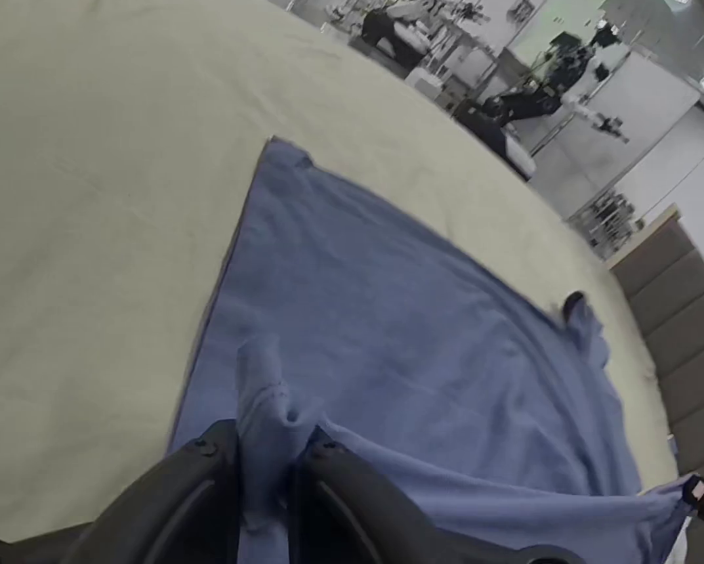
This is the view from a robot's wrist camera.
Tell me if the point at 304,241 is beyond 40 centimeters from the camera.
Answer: Nope
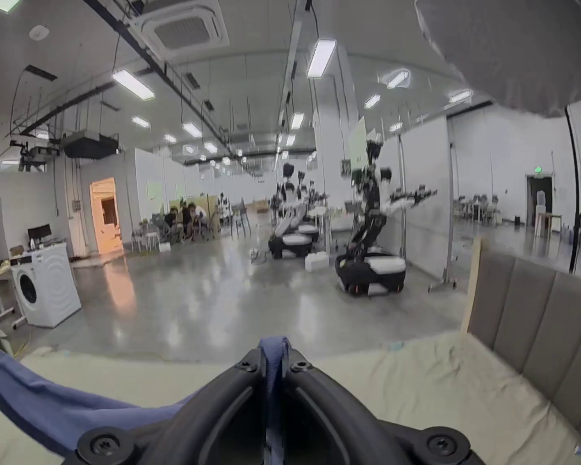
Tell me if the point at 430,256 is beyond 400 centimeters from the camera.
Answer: Nope
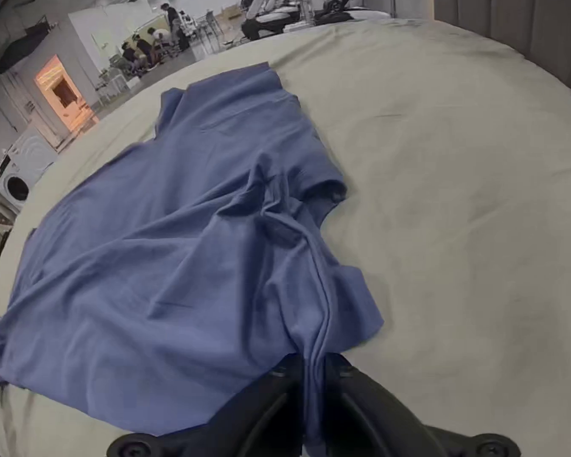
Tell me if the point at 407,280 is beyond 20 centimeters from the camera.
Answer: Nope
